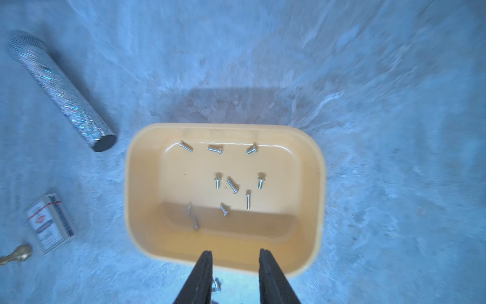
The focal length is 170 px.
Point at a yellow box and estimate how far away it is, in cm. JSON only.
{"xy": [169, 174], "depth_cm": 28.2}
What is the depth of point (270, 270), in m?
0.077
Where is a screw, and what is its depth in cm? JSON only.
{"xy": [252, 149], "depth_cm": 25.2}
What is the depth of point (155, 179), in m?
0.278
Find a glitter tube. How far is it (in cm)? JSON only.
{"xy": [103, 139], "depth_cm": 27.6}
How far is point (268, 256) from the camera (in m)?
0.087
